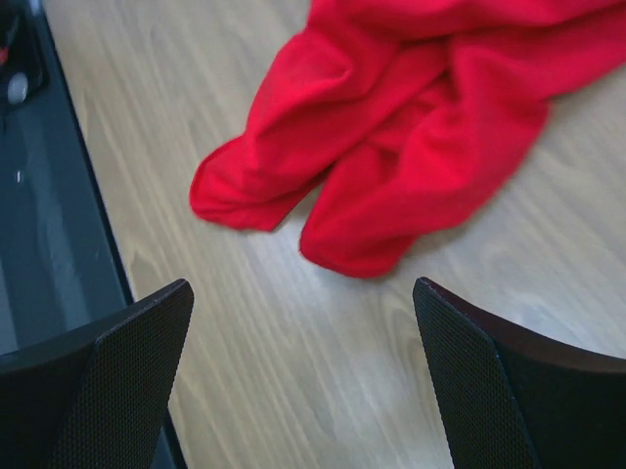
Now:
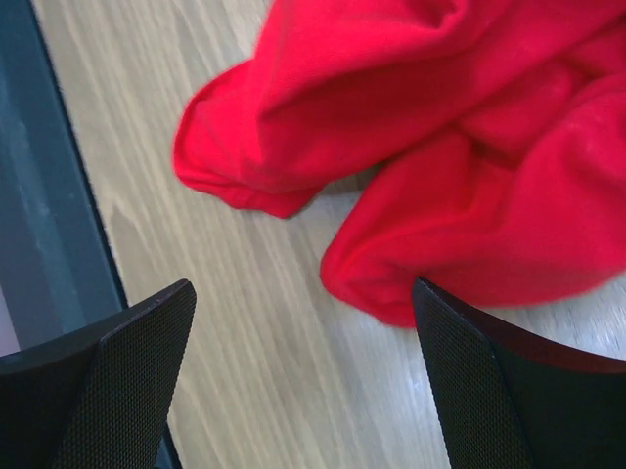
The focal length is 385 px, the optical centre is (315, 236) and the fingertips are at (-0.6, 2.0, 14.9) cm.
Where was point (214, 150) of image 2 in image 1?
[221, 183]
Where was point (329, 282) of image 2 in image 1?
[304, 253]
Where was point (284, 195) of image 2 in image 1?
[271, 205]
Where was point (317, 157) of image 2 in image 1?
[289, 162]
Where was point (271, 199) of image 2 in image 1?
[262, 214]
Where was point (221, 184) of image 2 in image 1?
[225, 210]
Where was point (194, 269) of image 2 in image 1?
[202, 287]
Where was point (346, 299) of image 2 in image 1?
[318, 261]
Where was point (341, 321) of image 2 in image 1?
[318, 295]
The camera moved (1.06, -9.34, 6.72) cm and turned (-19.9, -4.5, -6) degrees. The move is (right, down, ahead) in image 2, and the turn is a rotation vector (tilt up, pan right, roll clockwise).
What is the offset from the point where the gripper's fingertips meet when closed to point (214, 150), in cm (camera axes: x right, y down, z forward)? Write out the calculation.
Match in image 1: (221, 183)
Lens distortion: small
With the camera's turn undone = (221, 183) rotated by (19.9, 4.5, 6) degrees = (257, 26)
Shift in y = 26 - 150 = -124 px
Pixels from centre = 26 - 236 = -210 px
Depth = (focal length * move down - pixels from centre * move ahead) / shift = (385 * (-9.34) - (-210) * 6.72) / (-124) = (-3595.9 - (-1411.2)) / (-124) = -2184.7 / (-124) = 17.6 cm
Right of the camera = (x - centre x) * depth / focal length = (214 - 315) * 17.6 / 385 = -4.6 cm
Down from the camera = (y - centre y) * depth / focal length = (150 - 236) * 17.6 / 385 = -3.9 cm
Offset = (right, down, depth) - fingertips = (-4.6, -3.9, 17.6) - (-0.6, 2.0, 14.9) = (-4.0, -5.9, 2.7) cm
If I closed now, would that point be between the fingertips? no
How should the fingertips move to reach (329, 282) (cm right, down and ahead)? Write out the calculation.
Match in image 1: (304, 253)
Lens distortion: small
With the camera's turn undone = (304, 253) rotated by (19.9, 4.5, 6) degrees = (340, 116)
Shift in y = 116 - 282 = -166 px
Pixels from centre = 116 - 236 = -120 px
Depth = (focal length * move down - pixels from centre * move ahead) / shift = (385 * (-9.34) - (-120) * 6.72) / (-166) = (-3595.9 - (-806.4)) / (-166) = -2789.5 / (-166) = 16.8 cm
Right of the camera = (x - centre x) * depth / focal length = (329 - 315) * 16.8 / 385 = 0.6 cm
Down from the camera = (y - centre y) * depth / focal length = (282 - 236) * 16.8 / 385 = 2.0 cm
Offset = (right, down, depth) - fingertips = (0.6, 2.0, 16.8) - (-0.6, 2.0, 14.9) = (1.2, 0.0, 1.9) cm
If I closed now, would that point be between the fingertips? maybe
